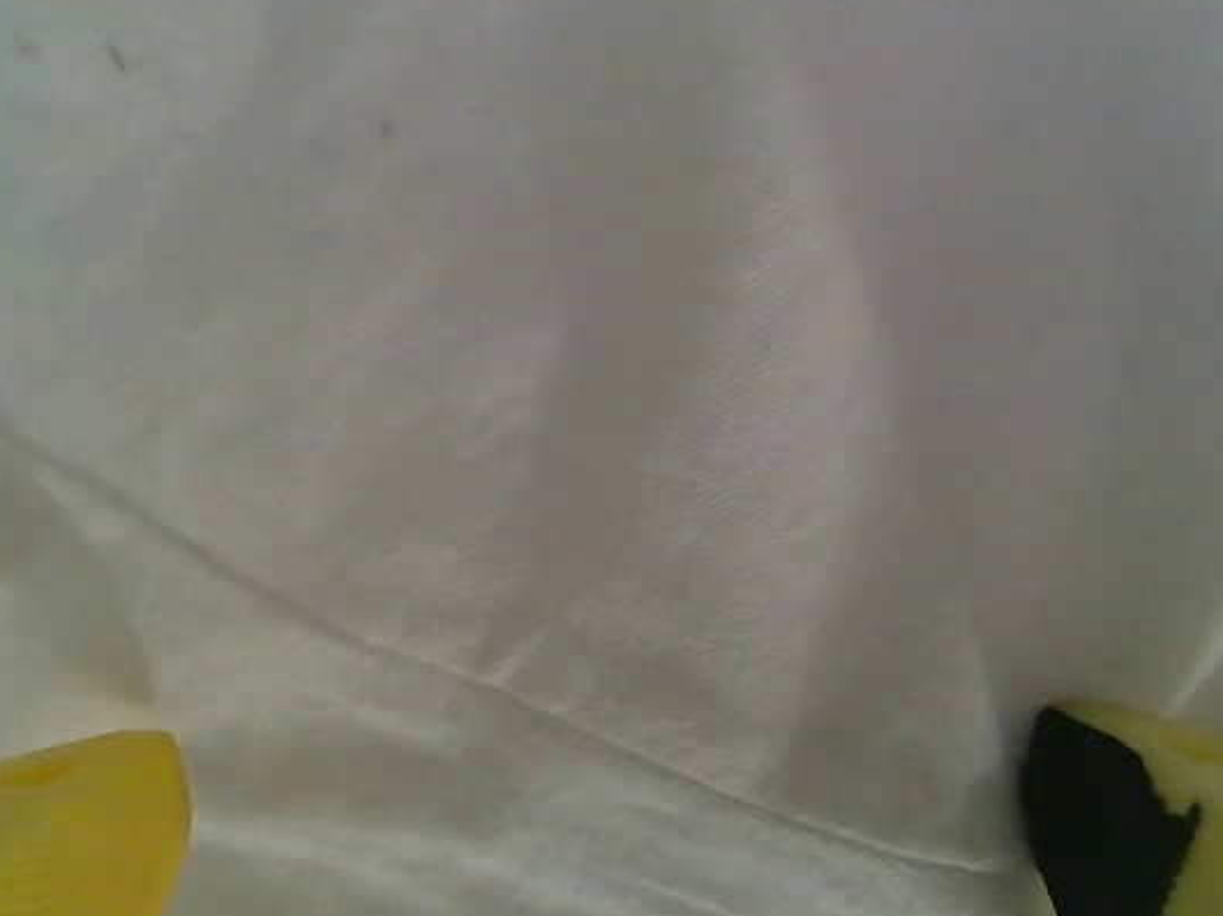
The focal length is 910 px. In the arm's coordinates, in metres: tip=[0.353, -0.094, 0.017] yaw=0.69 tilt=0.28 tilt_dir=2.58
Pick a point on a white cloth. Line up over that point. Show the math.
White cloth: pixel (571, 358)
Where the gripper would land: (608, 733)
Gap right in the picture ≈ -0.003 m
Gap up in the picture ≈ 0.040 m
Picture right, in the arm's axes = (cos(yaw), sin(yaw)) = (cos(0.69), sin(0.69)) = (0.771, 0.637)
Picture up, in the arm's axes = (-sin(yaw), cos(yaw)) = (-0.637, 0.771)
Move = gap right × picture right + gap up × picture up = -0.003 × (0.771, 0.637) + 0.040 × (-0.637, 0.771) = (-0.028, 0.029) m
Goal = tip + move = (0.353, -0.094) + (-0.028, 0.029) = (0.325, -0.065) m
Distance to move = √((-0.028)² + 0.029²) = 0.040 m
Lined up already (within 0.02 m)? 0.040 ≥ 0.02, so no
